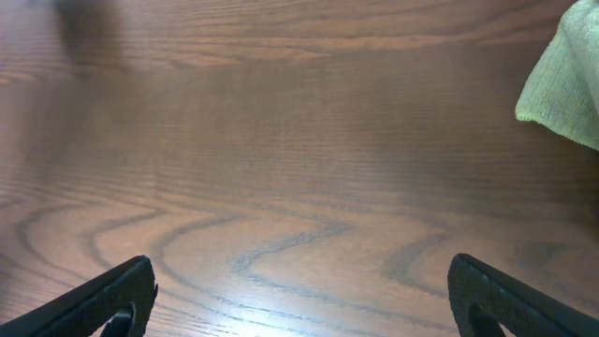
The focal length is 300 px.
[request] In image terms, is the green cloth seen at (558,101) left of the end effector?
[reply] no
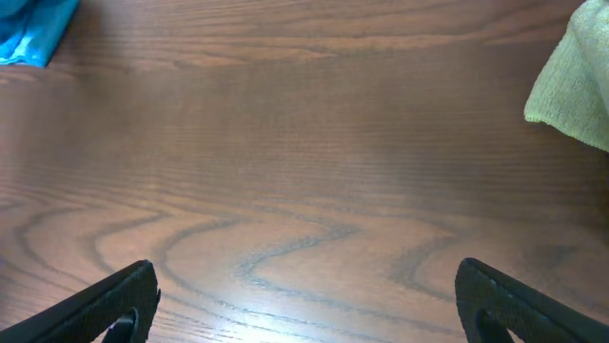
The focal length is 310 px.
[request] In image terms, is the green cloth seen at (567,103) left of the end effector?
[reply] no
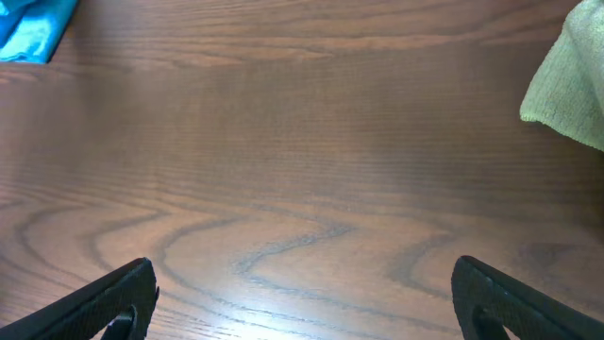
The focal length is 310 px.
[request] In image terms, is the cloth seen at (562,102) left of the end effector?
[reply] no
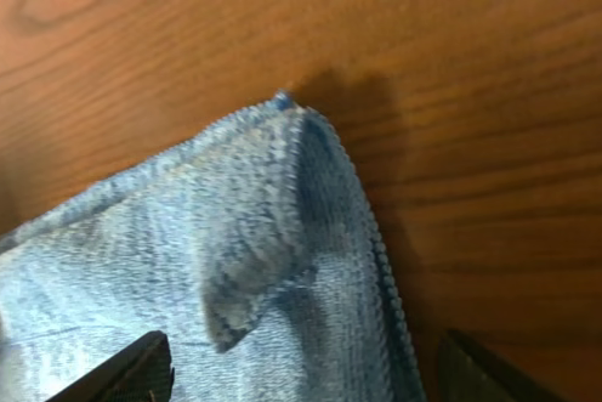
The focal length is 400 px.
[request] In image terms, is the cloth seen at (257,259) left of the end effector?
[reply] yes
